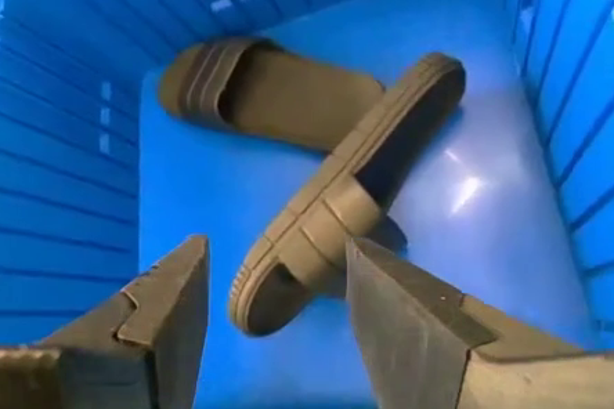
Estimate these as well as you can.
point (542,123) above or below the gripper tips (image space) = above
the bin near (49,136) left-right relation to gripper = left
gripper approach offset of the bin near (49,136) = 29.5 centimeters
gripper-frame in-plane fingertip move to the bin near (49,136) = 18.7 centimeters to the left, 4.4 centimeters down
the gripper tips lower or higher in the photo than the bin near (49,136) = lower
